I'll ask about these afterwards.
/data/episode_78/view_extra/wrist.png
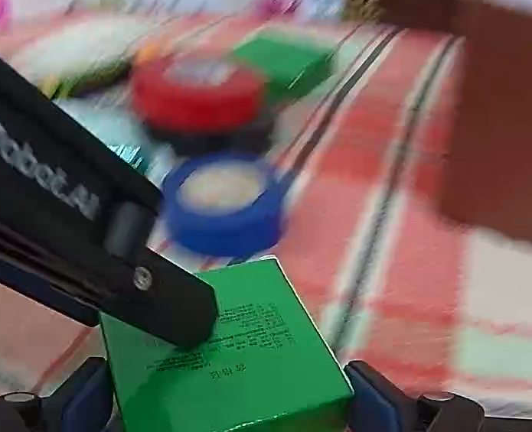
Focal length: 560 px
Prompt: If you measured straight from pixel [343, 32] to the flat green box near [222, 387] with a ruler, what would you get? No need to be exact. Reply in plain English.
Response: Pixel [343, 32] and the flat green box near [222, 387] are 39 cm apart.

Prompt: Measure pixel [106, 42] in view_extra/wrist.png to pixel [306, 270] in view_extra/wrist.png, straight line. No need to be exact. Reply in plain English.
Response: Between pixel [106, 42] in view_extra/wrist.png and pixel [306, 270] in view_extra/wrist.png, the distance is 32 cm.

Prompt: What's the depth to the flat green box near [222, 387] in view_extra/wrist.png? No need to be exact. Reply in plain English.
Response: The image puts the flat green box near [222, 387] in view_extra/wrist.png at a depth of 12 cm.

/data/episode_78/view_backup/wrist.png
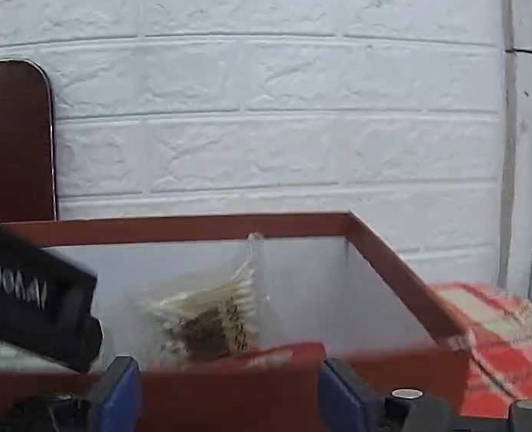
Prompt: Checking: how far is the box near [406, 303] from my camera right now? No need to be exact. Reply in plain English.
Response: The camera sees the box near [406, 303] at a depth of 27 cm.

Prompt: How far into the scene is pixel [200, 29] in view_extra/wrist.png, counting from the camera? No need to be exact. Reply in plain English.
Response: The camera sees pixel [200, 29] in view_extra/wrist.png at a depth of 46 cm.

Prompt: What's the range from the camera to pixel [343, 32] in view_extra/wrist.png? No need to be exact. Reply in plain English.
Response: The estimated depth of pixel [343, 32] in view_extra/wrist.png from the camera is 45 cm.

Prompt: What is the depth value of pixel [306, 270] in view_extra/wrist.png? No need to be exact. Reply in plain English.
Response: Pixel [306, 270] in view_extra/wrist.png has a depth from the camera of 22 cm.

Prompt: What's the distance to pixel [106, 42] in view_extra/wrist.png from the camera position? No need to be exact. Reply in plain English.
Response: From where the picture was taken, pixel [106, 42] in view_extra/wrist.png is about 44 cm away.

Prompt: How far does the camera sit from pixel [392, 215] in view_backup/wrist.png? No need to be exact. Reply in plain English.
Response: Measured from the camera, pixel [392, 215] in view_backup/wrist.png is 61 cm away.

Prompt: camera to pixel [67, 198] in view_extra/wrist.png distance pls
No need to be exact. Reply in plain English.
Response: The camera sees pixel [67, 198] in view_extra/wrist.png at a depth of 9 cm.

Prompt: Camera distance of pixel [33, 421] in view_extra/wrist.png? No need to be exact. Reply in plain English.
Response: Along the camera's viewing axis, pixel [33, 421] in view_extra/wrist.png is 9 cm out.

